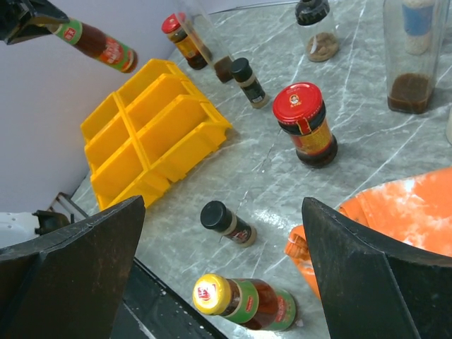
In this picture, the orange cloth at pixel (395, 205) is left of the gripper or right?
right
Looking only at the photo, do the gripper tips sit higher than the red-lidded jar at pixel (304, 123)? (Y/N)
N
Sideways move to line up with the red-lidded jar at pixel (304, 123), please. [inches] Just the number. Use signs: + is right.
3.8
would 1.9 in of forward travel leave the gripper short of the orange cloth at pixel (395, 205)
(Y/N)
Y
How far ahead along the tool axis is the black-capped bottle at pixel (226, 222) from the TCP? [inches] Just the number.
4.1
